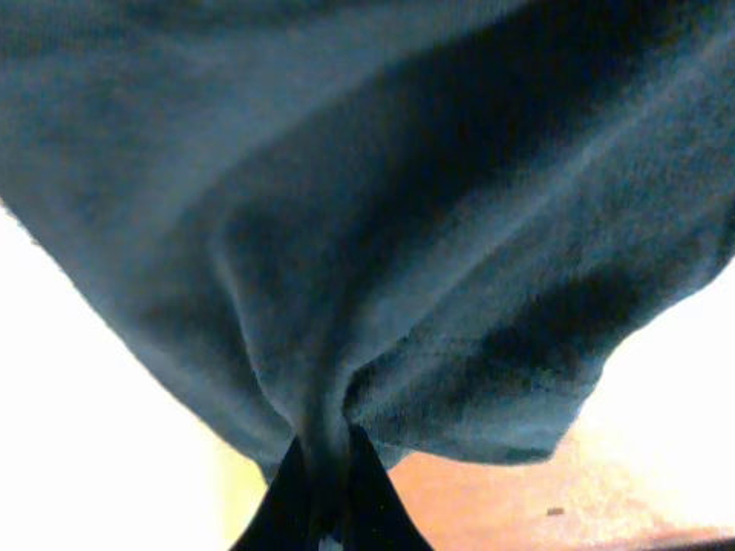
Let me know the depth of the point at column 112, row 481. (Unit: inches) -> Maybe 5.2 in.
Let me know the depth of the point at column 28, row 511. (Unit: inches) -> Maybe 5.3 in.
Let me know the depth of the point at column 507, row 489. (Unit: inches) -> Maybe 6.6 in.
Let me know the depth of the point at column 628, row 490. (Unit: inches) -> Maybe 7.2 in.
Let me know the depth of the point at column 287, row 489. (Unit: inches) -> Maybe 2.7 in.
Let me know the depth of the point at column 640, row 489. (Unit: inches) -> Maybe 7.2 in.
